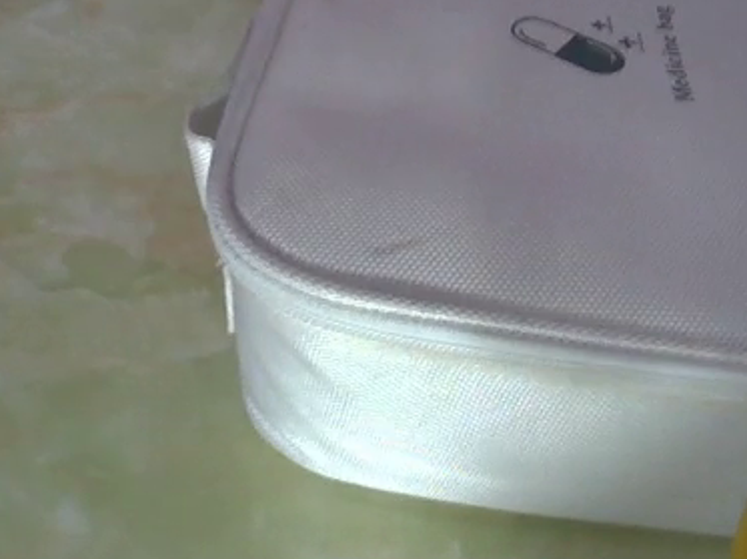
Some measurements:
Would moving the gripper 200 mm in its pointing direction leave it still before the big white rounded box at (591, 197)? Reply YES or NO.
NO.

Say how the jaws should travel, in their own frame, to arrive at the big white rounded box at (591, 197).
Right by 67 mm, down by 22 mm, forward by 122 mm.

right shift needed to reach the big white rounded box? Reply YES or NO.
YES.

